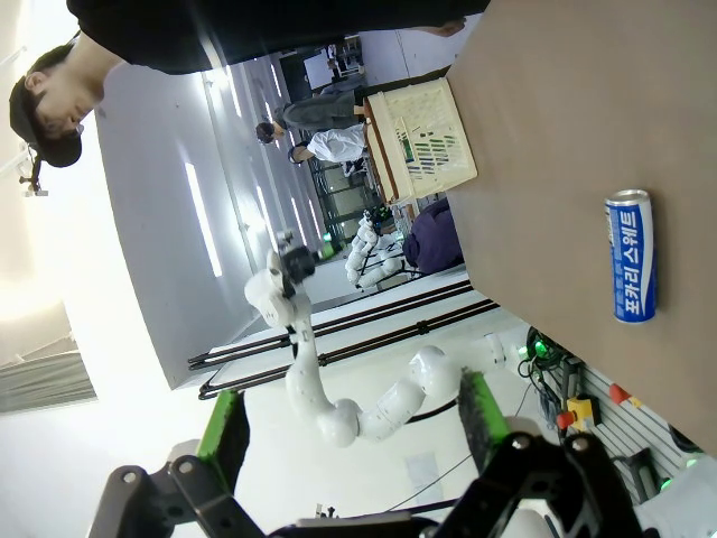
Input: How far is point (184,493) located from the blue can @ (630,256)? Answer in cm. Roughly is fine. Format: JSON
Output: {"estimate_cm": 42}
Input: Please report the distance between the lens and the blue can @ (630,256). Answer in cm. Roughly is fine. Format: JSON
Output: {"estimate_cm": 34}
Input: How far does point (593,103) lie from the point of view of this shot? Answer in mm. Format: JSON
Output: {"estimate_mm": 383}
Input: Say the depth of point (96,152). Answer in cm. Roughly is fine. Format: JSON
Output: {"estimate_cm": 214}
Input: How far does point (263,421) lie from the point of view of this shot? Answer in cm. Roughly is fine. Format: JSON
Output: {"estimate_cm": 195}
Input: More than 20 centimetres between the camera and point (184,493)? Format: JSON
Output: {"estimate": false}
